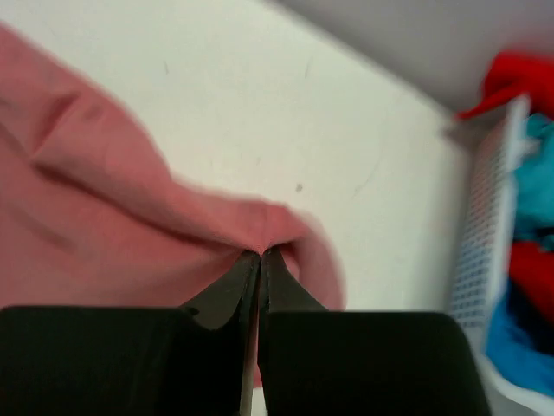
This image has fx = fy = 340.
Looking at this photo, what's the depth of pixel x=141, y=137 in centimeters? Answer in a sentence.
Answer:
I'd estimate 29.3 centimetres.
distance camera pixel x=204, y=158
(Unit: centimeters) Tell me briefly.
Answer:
Depth: 37.1 centimetres.
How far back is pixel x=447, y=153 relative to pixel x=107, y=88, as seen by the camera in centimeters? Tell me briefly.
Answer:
9.3 centimetres farther.
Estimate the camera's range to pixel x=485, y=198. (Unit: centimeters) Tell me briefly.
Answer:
Somewhere near 36.7 centimetres.
